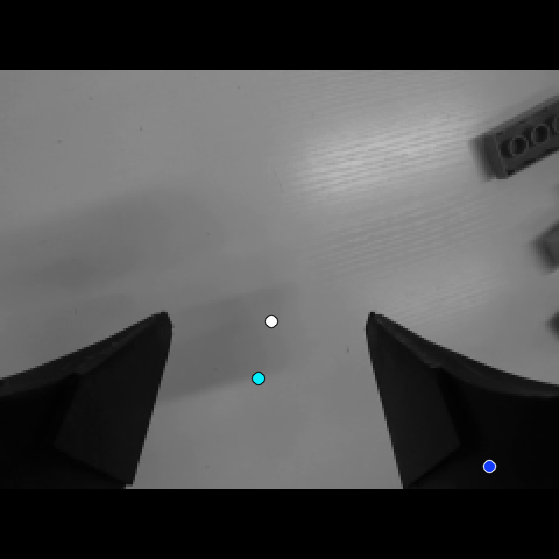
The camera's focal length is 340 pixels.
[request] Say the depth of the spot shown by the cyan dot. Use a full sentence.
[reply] The image puts the spot shown by the cyan dot at a depth of 0.257 metres.
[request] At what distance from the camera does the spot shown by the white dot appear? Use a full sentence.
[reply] The camera is separated from the spot shown by the white dot by 0.248 metres.
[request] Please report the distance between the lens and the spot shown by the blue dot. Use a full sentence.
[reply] The spot shown by the blue dot lies at roughly 0.066 metres from the camera.
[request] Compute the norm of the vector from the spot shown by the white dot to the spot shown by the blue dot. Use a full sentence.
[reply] The straight-line distance between the spot shown by the white dot and the spot shown by the blue dot is 0.188 metres.
